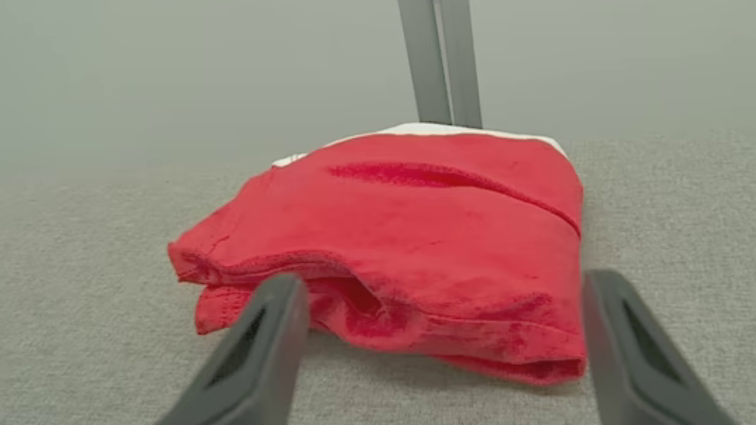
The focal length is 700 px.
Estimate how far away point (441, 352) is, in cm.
26.2
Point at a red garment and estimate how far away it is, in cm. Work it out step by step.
Pixel: (421, 224)
Opposite edges: (200, 223), (579, 266)
Span in pixels = sqrt((579 - 200)**2 + (266 - 223)**2) = 381 px
Real span ~ 16.2 cm
Depth = focal length * real span / span in pixels = 700 * 16.2 / 381 = 29.8 cm
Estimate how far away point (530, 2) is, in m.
0.723
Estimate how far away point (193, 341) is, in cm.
32.4
